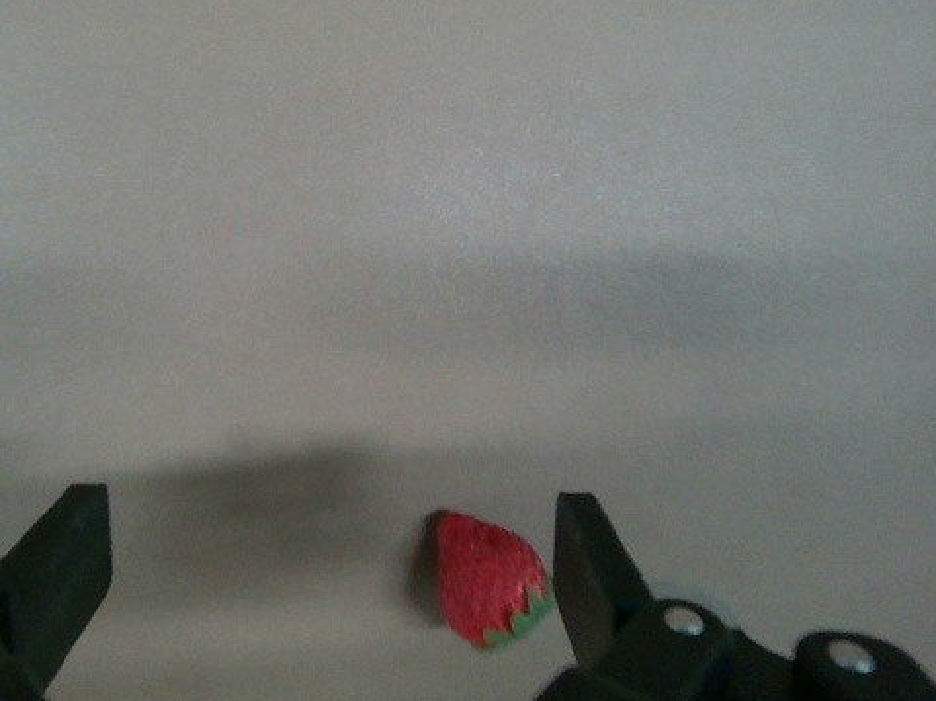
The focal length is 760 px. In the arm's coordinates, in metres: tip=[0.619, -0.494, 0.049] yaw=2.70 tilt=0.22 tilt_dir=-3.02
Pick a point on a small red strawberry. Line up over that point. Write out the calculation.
Small red strawberry: pixel (495, 586)
Where the gripper would land: (311, 471)
Error right in the image: about 0.045 m
Error up in the image: about -0.026 m
Image right, in the arm's axes = (cos(yaw), sin(yaw)) = (cos(2.70), sin(2.70)) = (-0.904, 0.427)
Image up, in the arm's axes = (-sin(yaw), cos(yaw)) = (-0.427, -0.904)
Move = error right * image right + error up * image up = 0.045 * (-0.904, 0.427) + (-0.026) * (-0.427, -0.904) = (-0.030, 0.043) m
New position = tip + move = (0.619, -0.494) + (-0.030, 0.043) = (0.589, -0.451) m
Distance to move = sqrt((-0.030)^2 + 0.043^2) = 0.052 m
Lined up before moving (within 0.02 m)? 0.052 >= 0.02, so no
